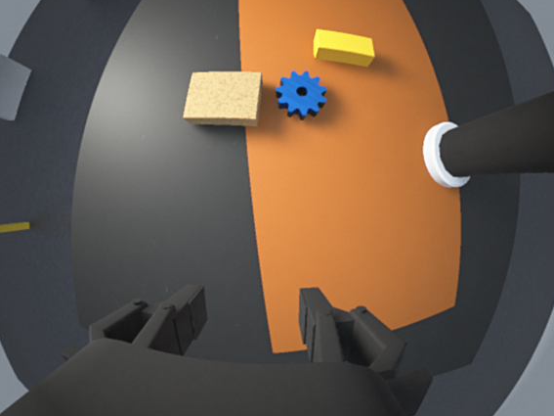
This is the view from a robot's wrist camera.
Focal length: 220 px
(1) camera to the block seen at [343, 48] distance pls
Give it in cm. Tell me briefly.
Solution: Roughly 21.3cm from the viewpoint.
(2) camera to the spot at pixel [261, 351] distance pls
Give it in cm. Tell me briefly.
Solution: Roughly 26.0cm from the viewpoint.
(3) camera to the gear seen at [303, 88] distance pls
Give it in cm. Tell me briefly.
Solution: Roughly 23.0cm from the viewpoint.
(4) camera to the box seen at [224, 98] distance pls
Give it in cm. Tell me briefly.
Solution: Roughly 21.8cm from the viewpoint.
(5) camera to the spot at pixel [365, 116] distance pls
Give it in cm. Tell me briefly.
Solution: Roughly 24.6cm from the viewpoint.
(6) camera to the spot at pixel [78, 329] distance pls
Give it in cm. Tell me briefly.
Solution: Roughly 113.9cm from the viewpoint.
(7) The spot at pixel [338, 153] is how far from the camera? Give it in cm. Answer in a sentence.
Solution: The spot at pixel [338, 153] sits about 24.7cm away.
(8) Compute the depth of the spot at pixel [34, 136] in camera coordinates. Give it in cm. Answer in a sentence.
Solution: It's roughly 105.9cm from the lens.
